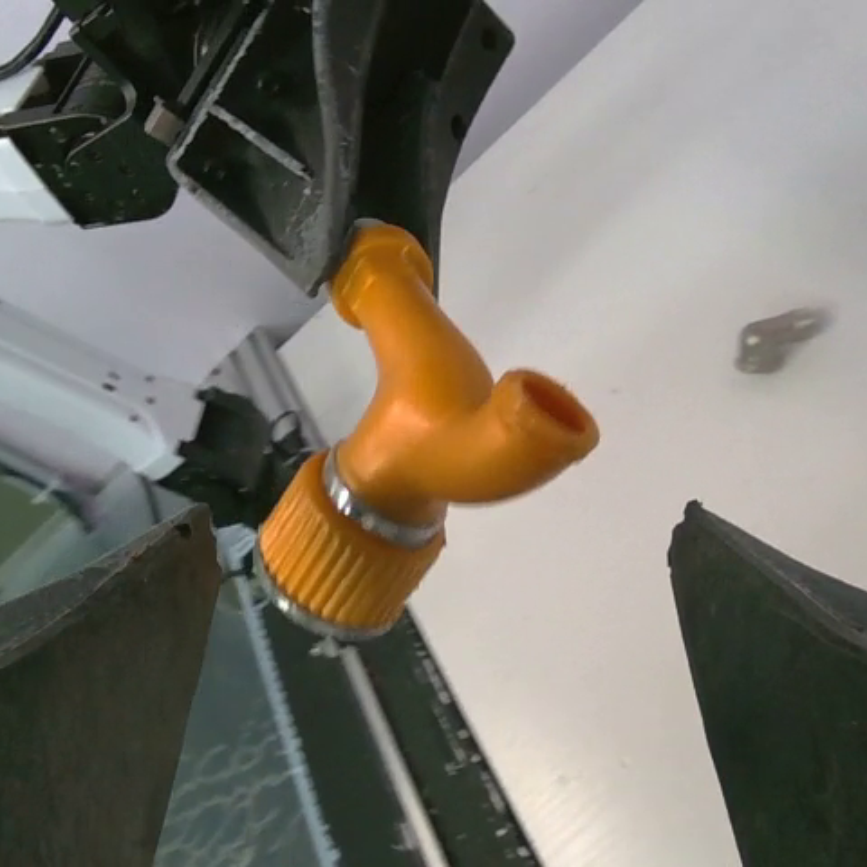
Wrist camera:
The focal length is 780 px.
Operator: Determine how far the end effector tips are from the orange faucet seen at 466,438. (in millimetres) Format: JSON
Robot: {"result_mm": 18}
